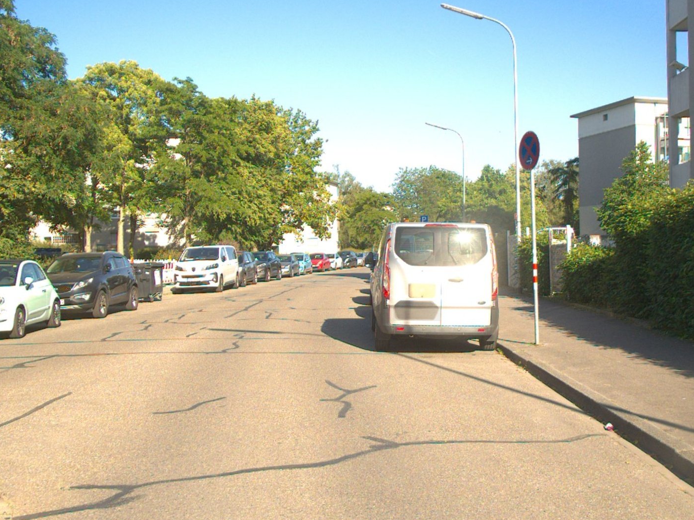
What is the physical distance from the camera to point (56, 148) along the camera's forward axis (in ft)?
87.1

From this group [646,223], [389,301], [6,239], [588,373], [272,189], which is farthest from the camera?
[272,189]

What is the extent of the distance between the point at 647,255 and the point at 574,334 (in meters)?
2.71

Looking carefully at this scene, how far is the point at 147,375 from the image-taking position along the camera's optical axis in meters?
10.2

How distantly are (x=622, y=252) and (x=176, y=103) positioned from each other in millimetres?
42804

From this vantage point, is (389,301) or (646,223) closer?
(389,301)

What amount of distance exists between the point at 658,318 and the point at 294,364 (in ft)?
21.9

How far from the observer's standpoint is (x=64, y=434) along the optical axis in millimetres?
6763

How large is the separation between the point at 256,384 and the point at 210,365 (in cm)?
195

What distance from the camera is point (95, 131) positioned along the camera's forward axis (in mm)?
26797

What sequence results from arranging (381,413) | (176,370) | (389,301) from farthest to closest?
(389,301) → (176,370) → (381,413)

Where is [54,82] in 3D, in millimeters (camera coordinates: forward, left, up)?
(29542, 10748, 6233)

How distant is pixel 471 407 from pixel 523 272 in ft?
56.5

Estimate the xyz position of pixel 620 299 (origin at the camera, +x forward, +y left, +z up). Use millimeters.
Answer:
(16060, -5546, -753)

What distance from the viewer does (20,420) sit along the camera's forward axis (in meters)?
7.52

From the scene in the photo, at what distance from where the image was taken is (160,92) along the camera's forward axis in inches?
2116

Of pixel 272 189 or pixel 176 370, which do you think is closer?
pixel 176 370

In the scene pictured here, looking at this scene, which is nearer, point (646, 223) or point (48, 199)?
point (646, 223)

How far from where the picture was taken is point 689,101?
24209 mm

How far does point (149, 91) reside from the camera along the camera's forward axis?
57138 millimetres

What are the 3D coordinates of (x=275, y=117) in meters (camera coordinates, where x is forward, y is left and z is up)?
(74.37, 6.67, 12.65)

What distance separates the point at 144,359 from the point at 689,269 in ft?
27.8

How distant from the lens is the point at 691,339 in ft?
39.2
